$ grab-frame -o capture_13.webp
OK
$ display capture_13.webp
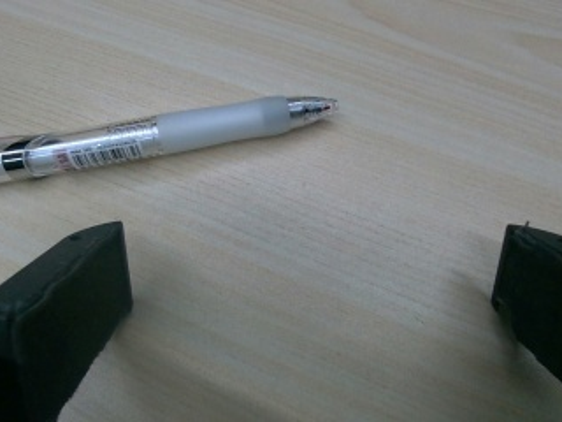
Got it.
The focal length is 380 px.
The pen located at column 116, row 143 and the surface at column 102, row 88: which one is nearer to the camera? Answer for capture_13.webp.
pen located at column 116, row 143
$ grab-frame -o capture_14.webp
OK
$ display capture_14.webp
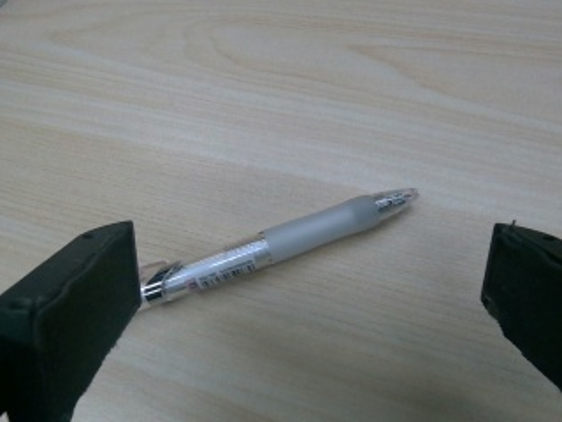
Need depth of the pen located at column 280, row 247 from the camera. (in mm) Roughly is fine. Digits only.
130
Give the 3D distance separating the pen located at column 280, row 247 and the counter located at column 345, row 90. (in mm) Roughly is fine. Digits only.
77
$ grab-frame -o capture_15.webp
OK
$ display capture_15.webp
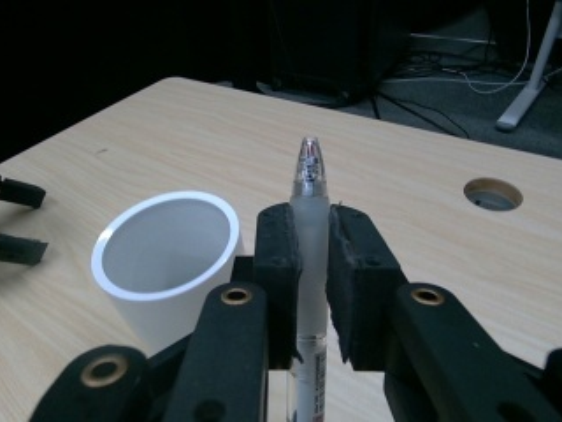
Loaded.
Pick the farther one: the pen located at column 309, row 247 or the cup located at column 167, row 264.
cup
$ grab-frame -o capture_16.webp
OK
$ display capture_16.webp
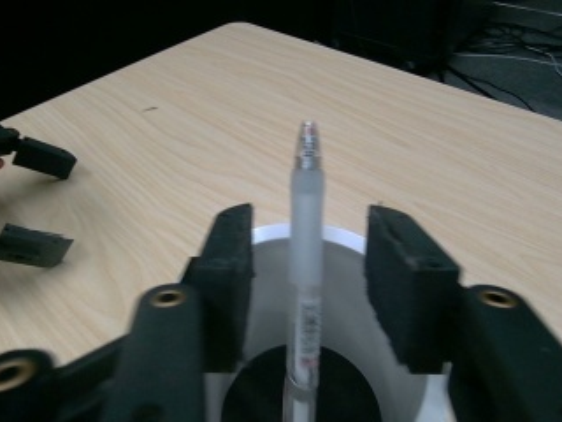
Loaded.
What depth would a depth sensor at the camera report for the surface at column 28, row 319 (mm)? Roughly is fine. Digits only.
227
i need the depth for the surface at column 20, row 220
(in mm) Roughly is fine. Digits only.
286
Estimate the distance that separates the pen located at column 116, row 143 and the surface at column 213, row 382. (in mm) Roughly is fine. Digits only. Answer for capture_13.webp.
72
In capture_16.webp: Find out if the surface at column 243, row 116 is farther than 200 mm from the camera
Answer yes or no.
Yes.
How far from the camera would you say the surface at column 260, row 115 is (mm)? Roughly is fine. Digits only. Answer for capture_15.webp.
526
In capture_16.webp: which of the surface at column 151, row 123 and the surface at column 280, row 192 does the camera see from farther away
surface at column 151, row 123
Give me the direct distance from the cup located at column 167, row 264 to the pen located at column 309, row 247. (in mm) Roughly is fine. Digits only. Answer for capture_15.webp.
201
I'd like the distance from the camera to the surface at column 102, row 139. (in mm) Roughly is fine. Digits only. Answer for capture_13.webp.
111
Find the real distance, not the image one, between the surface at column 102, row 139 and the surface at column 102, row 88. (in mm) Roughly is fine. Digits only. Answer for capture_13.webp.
33
